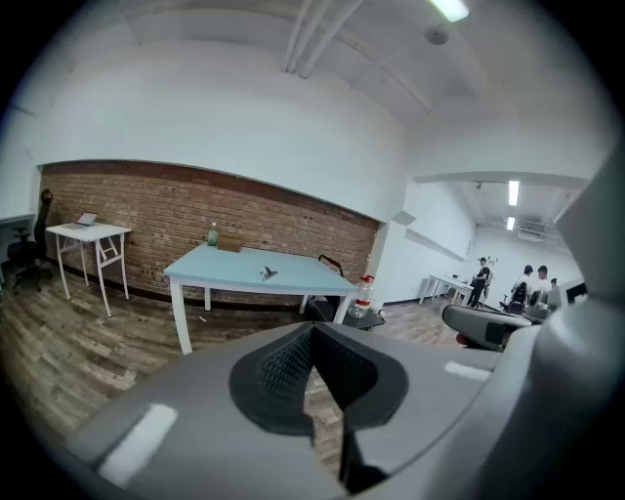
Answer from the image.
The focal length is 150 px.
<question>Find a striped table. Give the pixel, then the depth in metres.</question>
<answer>no striped table in this image</answer>
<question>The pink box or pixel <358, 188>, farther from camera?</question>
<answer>pink box not found</answer>
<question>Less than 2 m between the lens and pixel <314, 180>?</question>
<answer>yes</answer>
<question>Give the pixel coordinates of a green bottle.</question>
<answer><213, 235></answer>
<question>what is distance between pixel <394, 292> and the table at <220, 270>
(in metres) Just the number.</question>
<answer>2.72</answer>
